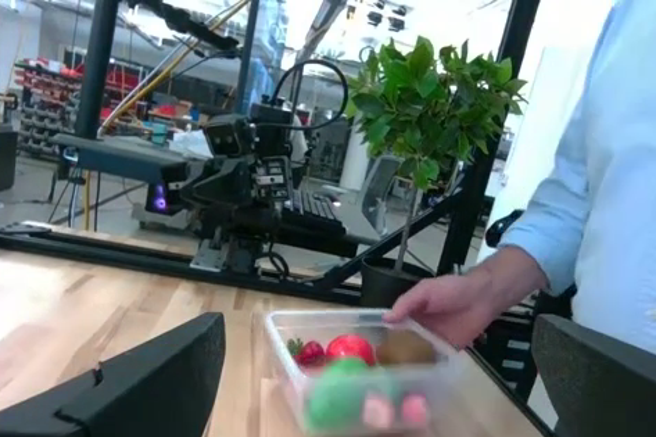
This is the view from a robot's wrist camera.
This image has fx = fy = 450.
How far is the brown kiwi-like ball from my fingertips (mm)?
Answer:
388
